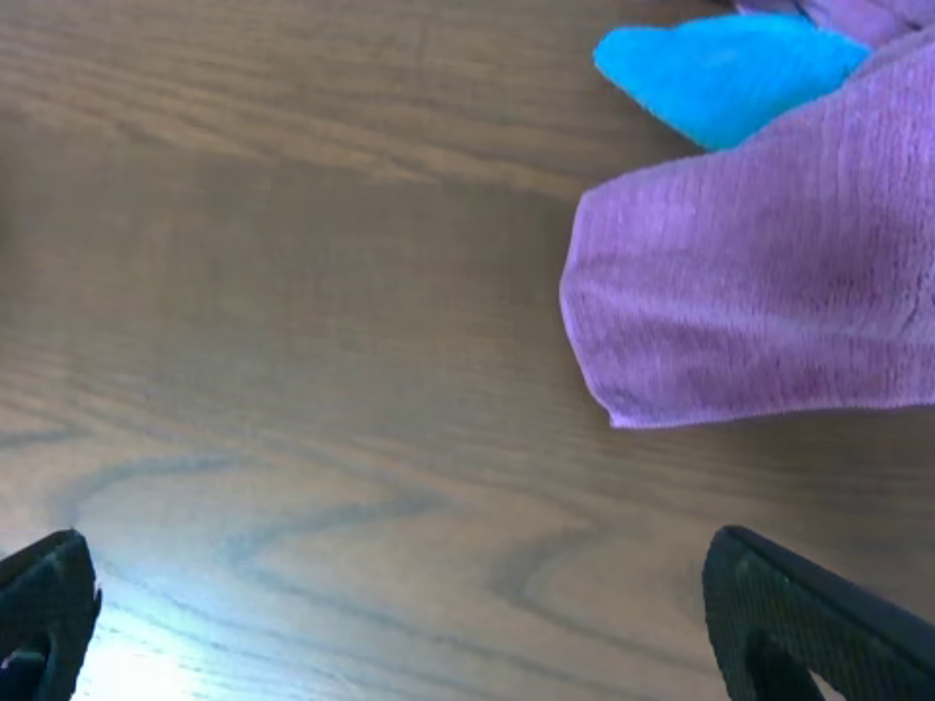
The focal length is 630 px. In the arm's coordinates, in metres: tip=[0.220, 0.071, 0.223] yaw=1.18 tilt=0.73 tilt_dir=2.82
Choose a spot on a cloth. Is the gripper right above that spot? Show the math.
Cloth: pixel (782, 281)
Where the gripper would land: (417, 556)
Gap right in the image ≈ 0.168 m
Gap up in the image ≈ 0.122 m
Image right, in the arm's axes = (cos(yaw), sin(yaw)) = (cos(1.18), sin(1.18)) = (0.381, 0.925)
Image up, in the arm's axes = (-sin(yaw), cos(yaw)) = (-0.925, 0.381)
Move = gap right * image right + gap up * image up = 0.168 * (0.381, 0.925) + 0.122 * (-0.925, 0.381) = (-0.049, 0.202) m
New position = tip + move = (0.220, 0.071) + (-0.049, 0.202) = (0.171, 0.273) m
Length of the move = sqrt((-0.049)^2 + 0.202^2) = 0.208 m
Lined up (within 0.02 m)? 0.208 >= 0.02, so no
